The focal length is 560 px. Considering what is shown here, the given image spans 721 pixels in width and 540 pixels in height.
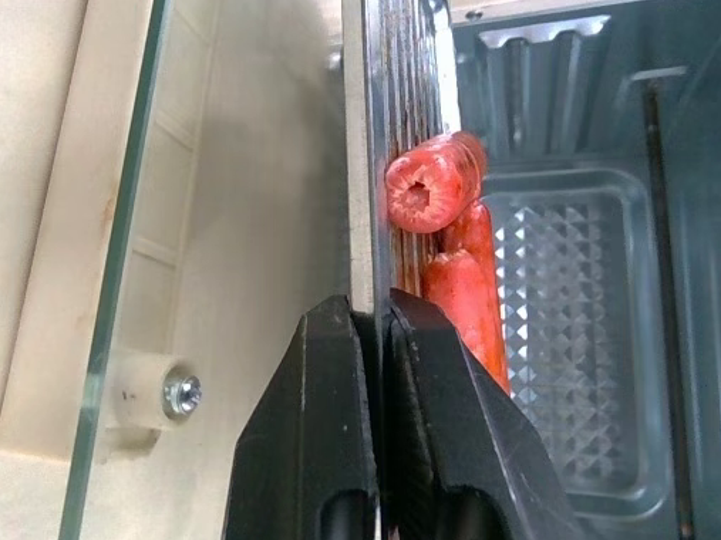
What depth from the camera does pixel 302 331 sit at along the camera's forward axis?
0.249 feet

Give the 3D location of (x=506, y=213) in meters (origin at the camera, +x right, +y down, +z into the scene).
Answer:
(0.092, -0.036, 0.360)

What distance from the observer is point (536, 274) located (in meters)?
0.348

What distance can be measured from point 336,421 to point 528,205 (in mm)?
320

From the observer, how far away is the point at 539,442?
65mm

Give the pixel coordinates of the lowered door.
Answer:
(118, 226)

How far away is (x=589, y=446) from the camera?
0.317 metres

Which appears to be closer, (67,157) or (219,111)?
(67,157)

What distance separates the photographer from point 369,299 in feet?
0.262

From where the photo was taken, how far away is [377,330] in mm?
78

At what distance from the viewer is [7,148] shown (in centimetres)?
13.7

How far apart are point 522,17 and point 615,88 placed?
0.249ft

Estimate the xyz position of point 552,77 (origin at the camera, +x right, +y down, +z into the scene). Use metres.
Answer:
(0.103, -0.104, 0.304)

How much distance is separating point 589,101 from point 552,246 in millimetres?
87

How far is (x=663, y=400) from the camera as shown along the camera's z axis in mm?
310

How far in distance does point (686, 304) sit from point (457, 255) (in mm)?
225

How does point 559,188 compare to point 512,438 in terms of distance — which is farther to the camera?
point 559,188

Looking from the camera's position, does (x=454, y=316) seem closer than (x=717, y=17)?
Yes
